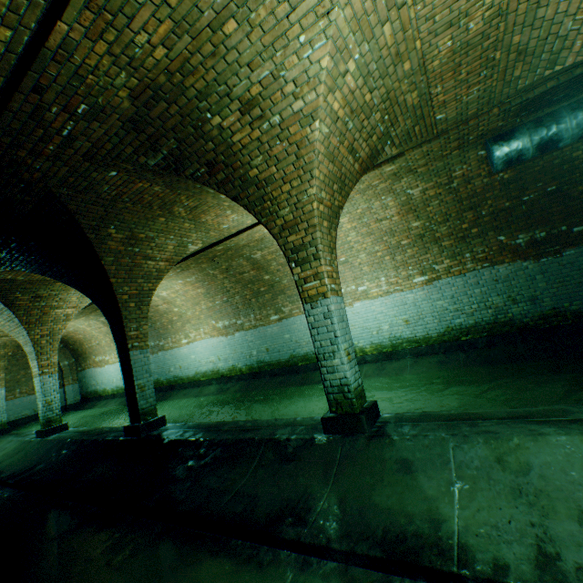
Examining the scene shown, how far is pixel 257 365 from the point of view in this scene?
10984mm

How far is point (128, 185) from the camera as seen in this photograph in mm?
4785

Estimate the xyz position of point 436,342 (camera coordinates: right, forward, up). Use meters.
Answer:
(3.92, 7.87, -1.36)

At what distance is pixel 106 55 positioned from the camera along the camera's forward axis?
103 inches

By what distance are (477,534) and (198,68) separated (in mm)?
4862

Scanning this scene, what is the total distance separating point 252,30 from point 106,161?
266 centimetres

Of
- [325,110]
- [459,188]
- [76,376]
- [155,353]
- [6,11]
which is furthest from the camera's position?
[76,376]

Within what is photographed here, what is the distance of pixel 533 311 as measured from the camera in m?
6.82

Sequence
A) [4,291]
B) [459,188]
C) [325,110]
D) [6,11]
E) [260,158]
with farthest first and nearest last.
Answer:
1. [4,291]
2. [459,188]
3. [260,158]
4. [325,110]
5. [6,11]

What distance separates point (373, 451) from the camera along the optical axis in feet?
11.2

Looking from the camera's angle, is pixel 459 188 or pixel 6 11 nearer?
pixel 6 11

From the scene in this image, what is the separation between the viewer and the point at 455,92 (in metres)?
4.36

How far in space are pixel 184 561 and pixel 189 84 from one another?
4910 mm

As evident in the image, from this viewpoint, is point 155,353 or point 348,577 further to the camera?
point 155,353

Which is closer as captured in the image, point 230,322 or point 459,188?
point 459,188

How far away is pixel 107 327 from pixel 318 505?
51.3 ft

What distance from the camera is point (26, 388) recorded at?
53.5 feet

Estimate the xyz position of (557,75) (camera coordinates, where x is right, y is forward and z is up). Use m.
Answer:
(4.10, 4.49, 3.33)

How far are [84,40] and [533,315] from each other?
9.00 metres

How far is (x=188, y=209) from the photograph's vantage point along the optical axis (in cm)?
603

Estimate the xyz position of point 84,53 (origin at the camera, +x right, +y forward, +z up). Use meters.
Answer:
(-1.83, 2.57, 2.10)

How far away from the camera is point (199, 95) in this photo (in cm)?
326

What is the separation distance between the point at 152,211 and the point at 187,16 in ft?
12.7
